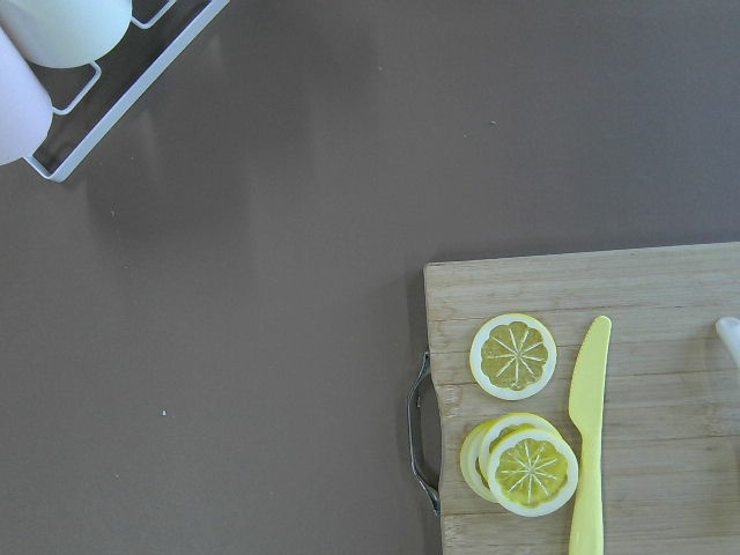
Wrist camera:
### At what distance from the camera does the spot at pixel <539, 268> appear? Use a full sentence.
The image puts the spot at pixel <539, 268> at a depth of 14.0in.

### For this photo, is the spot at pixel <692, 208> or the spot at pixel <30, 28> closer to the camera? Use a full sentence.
Of the spot at pixel <692, 208> and the spot at pixel <30, 28>, the one in front from the camera's view is the spot at pixel <30, 28>.

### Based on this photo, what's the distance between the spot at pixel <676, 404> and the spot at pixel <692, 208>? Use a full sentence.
Measured in 3D, the distance from the spot at pixel <676, 404> to the spot at pixel <692, 208> is 5.2in.

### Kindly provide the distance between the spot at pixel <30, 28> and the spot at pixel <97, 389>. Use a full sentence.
The distance of the spot at pixel <30, 28> from the spot at pixel <97, 389> is about 9.2in.

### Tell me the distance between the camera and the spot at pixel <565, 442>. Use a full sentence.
The range from the camera to the spot at pixel <565, 442> is 13.9in.

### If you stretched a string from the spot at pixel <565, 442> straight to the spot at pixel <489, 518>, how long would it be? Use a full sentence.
As the crow flies, the spot at pixel <565, 442> to the spot at pixel <489, 518> is 2.8in.

